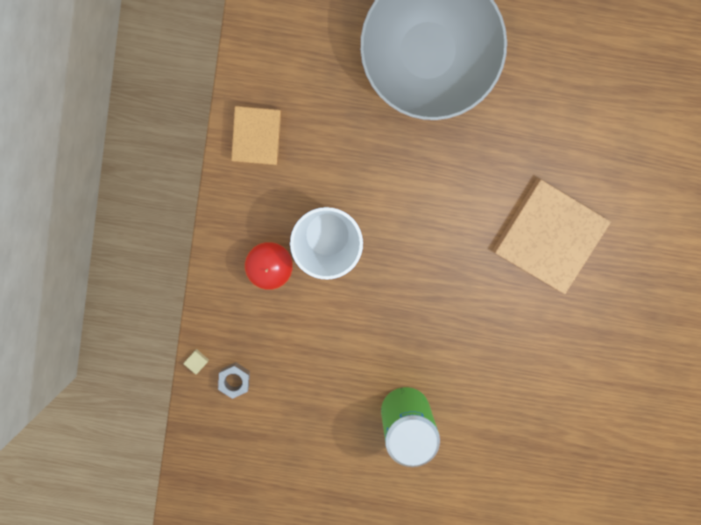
Say the depth of the box at (551, 235). [m] A rough figure will do.
=> Its depth is about 1.10 m.
distance from the box at (551, 235) to the bowl at (433, 54)? [m] A rough figure will do.
=> It's about 0.28 m.
how about the block at (196, 361), is it farther than 1.7 m from the camera
True or false?
=> False.
hey which is further back, the bowl at (433, 54) or point (114, 127)
=> I'd go with point (114, 127).
Determine whether point (449, 66) is positioned at a distance of less than 1.5 m from the camera. True or false?
=> True.
